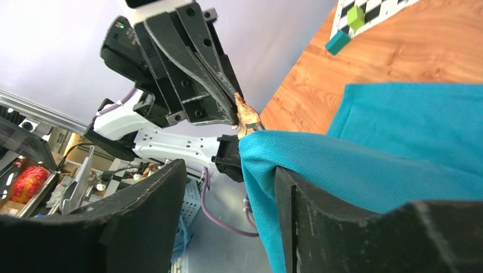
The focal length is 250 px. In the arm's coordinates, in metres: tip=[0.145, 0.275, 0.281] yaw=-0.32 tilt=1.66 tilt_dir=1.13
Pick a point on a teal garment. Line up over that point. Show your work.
Teal garment: at (398, 115)
Where the gripper would land: (446, 263)
Error right in the picture ~ 0.050 m, ignoring height (the point only appears left of the landing spot because of the viewpoint)
Error up in the picture ~ 0.196 m
Picture right, in the arm's axes = (cos(yaw), sin(yaw)) = (cos(-0.32), sin(-0.32)) = (0.949, -0.315)
Picture up, in the arm's axes = (-sin(yaw), cos(yaw)) = (0.315, 0.949)
Move = error right * picture right + error up * picture up = 0.050 * (0.949, -0.315) + 0.196 * (0.315, 0.949) = (0.109, 0.170) m
Target = tip + move = (0.145, 0.275) + (0.109, 0.170) = (0.254, 0.445) m
Length of the move = sqrt(0.109**2 + 0.170**2) = 0.202 m
Lined up to begin with (within 0.02 m)? 0.202 >= 0.02, so no
